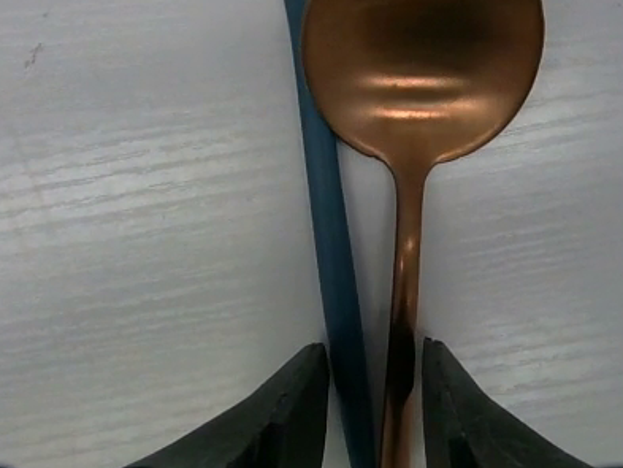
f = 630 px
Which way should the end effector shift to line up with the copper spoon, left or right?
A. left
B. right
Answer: B
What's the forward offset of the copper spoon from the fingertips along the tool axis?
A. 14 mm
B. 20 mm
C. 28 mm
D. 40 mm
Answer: D
